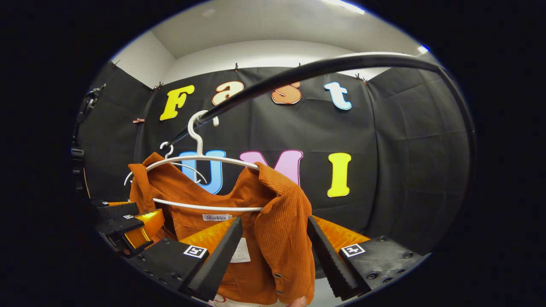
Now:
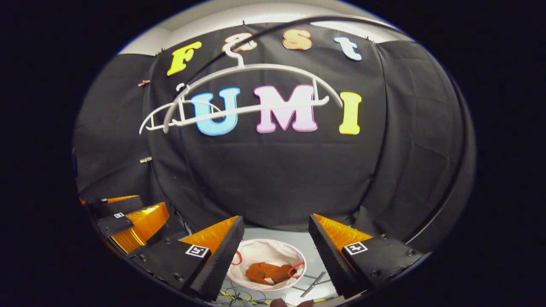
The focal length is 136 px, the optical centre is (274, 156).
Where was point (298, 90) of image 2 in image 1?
[285, 156]
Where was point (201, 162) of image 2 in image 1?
hidden
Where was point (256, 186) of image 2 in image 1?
hidden
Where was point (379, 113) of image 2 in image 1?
[370, 167]
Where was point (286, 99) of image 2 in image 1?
[271, 166]
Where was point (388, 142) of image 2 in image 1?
[381, 195]
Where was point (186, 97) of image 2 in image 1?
[174, 151]
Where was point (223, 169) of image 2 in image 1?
hidden
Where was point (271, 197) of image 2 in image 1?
hidden
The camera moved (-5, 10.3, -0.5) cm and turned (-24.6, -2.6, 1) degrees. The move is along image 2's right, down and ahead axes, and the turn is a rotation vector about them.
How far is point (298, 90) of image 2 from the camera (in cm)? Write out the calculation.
Same point in image 1: (285, 156)
Lens distortion: too large to triangulate
Estimated depth ≈ 67.7 cm
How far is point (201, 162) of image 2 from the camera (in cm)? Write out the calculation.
Same point in image 1: hidden, so can't triangulate
Estimated depth ≈ 79.9 cm
